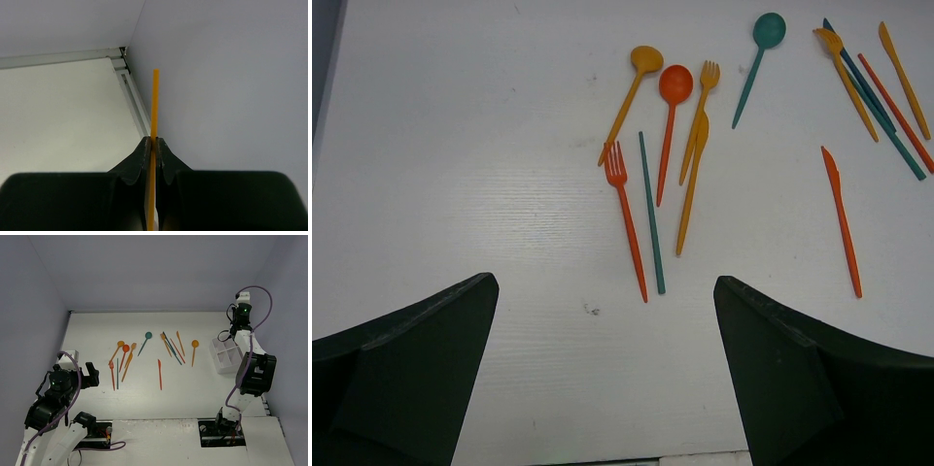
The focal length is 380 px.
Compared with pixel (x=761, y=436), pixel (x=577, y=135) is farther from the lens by 13 inches.
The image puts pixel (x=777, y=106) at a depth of 19 inches.
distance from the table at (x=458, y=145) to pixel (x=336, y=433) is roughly 15 inches
